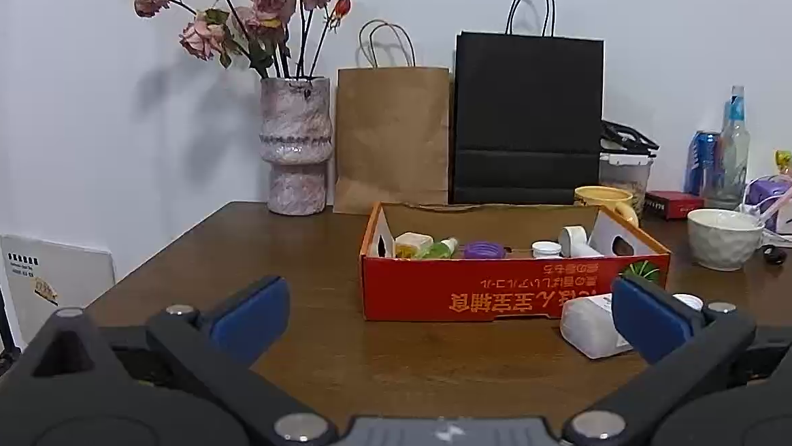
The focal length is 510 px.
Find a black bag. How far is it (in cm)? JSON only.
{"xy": [528, 97], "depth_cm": 85.7}
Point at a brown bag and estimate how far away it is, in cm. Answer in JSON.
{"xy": [392, 115], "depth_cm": 90.0}
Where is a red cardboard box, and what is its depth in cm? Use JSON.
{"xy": [516, 284], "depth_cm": 49.8}
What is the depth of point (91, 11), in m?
0.891
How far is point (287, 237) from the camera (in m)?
0.750
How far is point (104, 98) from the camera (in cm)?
92.3
